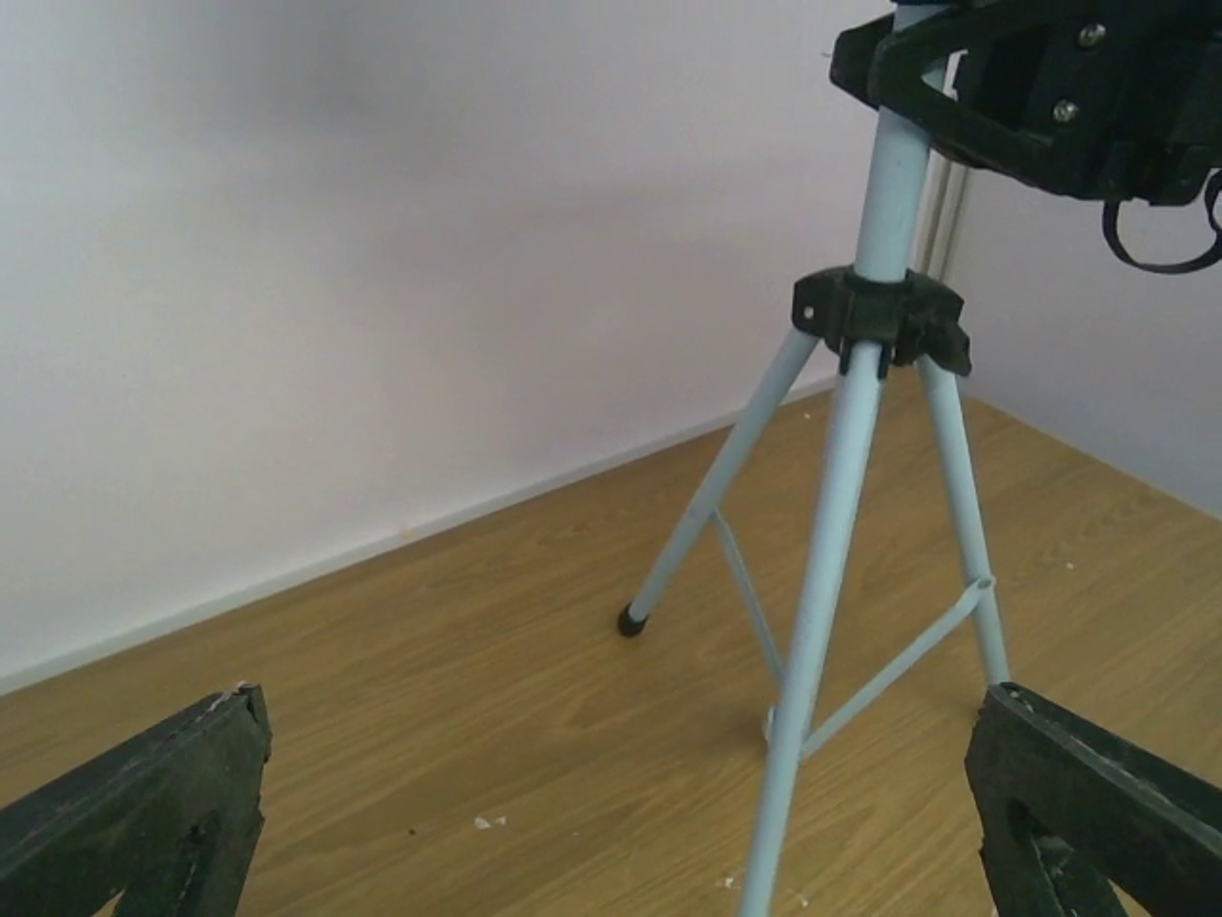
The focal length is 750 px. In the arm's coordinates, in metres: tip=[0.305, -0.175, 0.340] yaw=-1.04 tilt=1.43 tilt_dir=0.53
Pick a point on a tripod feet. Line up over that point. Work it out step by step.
Tripod feet: pixel (631, 629)
Spot straight below the gripper: below the picture
Offset right in the picture ≈ 0.012 m
Offset up in the picture ≈ 0.318 m
Picture right, in the arm's axes = (cos(yaw), sin(yaw)) = (cos(-1.04), sin(-1.04)) = (0.506, -0.862)
Picture up, in the arm's axes = (-sin(yaw), cos(yaw)) = (0.862, 0.506)
Move = offset right · picture right + offset up · picture up = 0.012 · (0.506, -0.862) + 0.318 · (0.862, 0.506) = (0.280, 0.151) m
Target = tip + move = (0.305, -0.175) + (0.280, 0.151) = (0.585, -0.024) m
Length of the move = √(0.280² + 0.151²) = 0.318 m
Lined up before the move (within 0.02 m)? 0.318 ≥ 0.02, so no
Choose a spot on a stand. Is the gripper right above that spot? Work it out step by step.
Stand: pixel (884, 316)
Spot straight below the gripper: below the picture
Offset right in the picture ≈ 0.097 m
Offset up in the picture ≈ 0.190 m
Picture right, in the arm's axes = (cos(yaw), sin(yaw)) = (cos(-1.04), sin(-1.04)) = (0.506, -0.862)
Picture up, in the arm's axes = (-sin(yaw), cos(yaw)) = (0.862, 0.506)
Move = offset right · picture right + offset up · picture up = 0.097 · (0.506, -0.862) + 0.190 · (0.862, 0.506) = (0.213, 0.013) m
Target = tip + move = (0.305, -0.175) + (0.213, 0.013) = (0.518, -0.162) m
Length of the move = √(0.213² + 0.013²) = 0.213 m
Lined up (within 0.02 m)? 0.213 ≥ 0.02, so no
